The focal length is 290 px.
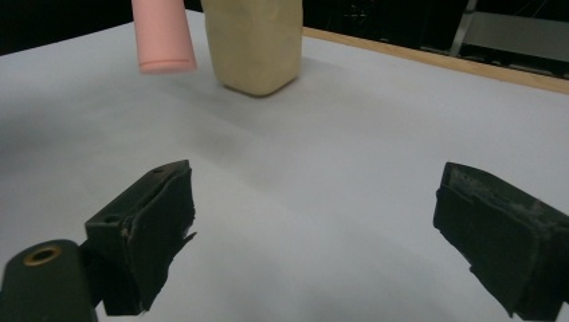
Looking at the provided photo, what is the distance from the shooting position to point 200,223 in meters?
0.196

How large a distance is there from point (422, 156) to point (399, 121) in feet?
0.171

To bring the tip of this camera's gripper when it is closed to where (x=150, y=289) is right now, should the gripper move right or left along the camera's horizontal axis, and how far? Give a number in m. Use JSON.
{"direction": "left", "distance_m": 0.040}

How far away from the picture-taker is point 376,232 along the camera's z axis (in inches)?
7.35

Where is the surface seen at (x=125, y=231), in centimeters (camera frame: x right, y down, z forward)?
(-3.3, 1.5, 6.0)

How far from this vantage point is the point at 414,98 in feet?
1.025

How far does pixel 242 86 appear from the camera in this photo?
314 millimetres

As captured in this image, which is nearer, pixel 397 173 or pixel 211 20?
pixel 397 173

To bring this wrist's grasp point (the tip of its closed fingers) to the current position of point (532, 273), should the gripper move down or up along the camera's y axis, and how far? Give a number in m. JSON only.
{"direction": "down", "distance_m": 0.017}

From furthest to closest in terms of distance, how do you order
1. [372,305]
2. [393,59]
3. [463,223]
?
[393,59], [372,305], [463,223]

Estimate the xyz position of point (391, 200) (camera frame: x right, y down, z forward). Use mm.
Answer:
(76, 28, 206)

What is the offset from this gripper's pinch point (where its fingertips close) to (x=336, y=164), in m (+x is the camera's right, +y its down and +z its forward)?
(0.033, -0.004, 0.124)

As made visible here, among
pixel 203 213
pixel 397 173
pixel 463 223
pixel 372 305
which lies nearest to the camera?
pixel 463 223

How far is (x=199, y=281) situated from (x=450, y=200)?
138mm

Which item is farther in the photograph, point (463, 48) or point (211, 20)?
point (463, 48)

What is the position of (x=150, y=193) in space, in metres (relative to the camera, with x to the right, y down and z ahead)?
(-0.033, 0.008, 0.071)

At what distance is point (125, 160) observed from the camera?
24.7 cm

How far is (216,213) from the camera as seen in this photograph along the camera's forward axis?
201mm

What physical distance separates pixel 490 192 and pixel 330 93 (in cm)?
26.6

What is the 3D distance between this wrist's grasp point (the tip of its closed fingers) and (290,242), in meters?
0.084

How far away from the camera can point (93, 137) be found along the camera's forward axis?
0.894 feet

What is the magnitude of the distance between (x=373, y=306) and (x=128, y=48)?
1.581 feet

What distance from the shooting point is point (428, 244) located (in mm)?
179

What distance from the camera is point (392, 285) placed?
16.1 centimetres

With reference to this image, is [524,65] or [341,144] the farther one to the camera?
[524,65]

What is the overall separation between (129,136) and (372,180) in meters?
0.222

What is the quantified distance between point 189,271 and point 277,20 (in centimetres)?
22.7
